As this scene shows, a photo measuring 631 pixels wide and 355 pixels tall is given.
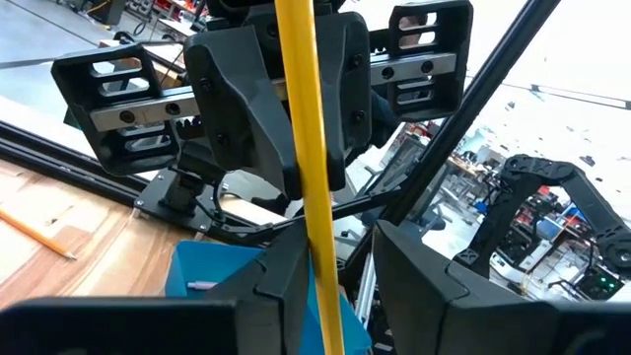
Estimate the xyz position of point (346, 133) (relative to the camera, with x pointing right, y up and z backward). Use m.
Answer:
(0.013, 0.021, -0.145)

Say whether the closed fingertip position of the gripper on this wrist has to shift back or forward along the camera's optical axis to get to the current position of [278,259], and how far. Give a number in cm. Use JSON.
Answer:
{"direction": "back", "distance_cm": 3.5}

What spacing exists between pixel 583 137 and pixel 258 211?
4.023 meters

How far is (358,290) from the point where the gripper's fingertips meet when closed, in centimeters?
56.3

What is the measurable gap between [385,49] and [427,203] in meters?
2.770

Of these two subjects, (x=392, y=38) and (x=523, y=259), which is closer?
(x=392, y=38)

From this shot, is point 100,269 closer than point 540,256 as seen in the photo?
Yes

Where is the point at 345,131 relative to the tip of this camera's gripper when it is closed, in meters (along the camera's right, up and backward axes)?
(0.003, 0.041, -0.036)

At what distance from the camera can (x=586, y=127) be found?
333.0 cm

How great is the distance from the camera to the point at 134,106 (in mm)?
153

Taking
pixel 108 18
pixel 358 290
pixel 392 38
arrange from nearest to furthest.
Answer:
1. pixel 392 38
2. pixel 358 290
3. pixel 108 18

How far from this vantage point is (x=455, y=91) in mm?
160

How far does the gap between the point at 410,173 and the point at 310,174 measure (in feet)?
1.645

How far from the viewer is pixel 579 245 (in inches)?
142.78

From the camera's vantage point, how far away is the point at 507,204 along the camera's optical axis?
65.0cm

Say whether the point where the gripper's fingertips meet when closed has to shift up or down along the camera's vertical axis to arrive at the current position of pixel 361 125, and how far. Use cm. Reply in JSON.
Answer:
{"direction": "up", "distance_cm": 4.4}

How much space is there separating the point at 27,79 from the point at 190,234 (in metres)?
2.717

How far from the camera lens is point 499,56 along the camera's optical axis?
484 mm

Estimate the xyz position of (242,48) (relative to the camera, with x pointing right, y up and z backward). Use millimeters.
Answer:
(-33, 57, -138)

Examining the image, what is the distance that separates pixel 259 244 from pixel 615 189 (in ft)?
13.578

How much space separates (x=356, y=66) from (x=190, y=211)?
498mm

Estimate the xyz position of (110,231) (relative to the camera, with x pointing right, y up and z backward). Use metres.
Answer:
(-0.308, -0.076, -0.471)

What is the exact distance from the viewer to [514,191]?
0.644 m

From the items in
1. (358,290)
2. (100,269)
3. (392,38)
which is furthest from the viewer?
(358,290)

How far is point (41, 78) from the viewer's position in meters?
2.428

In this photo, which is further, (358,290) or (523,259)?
(523,259)

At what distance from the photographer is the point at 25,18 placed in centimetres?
330.5
